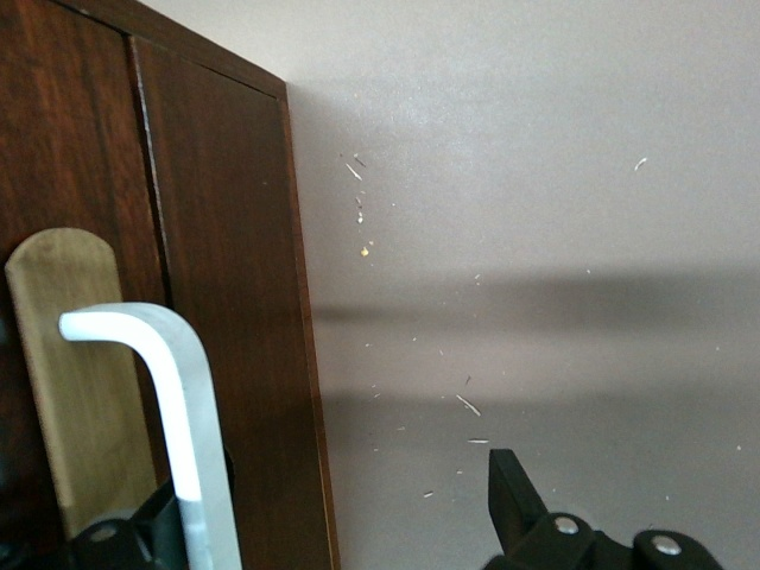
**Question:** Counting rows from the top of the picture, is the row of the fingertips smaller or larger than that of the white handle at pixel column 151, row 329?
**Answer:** Larger.

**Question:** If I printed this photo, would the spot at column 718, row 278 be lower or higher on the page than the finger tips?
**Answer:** Higher.

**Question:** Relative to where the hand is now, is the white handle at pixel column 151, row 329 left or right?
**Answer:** Left.

